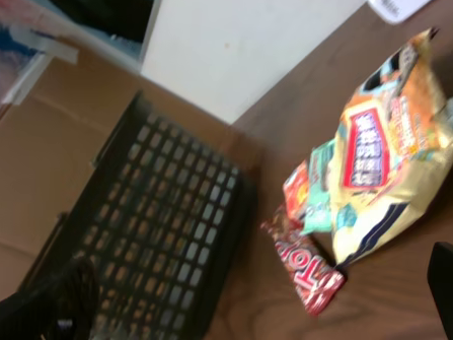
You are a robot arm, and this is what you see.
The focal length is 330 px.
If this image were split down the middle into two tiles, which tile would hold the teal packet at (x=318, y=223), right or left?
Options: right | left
right
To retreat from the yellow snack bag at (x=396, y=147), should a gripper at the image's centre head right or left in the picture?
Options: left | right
left
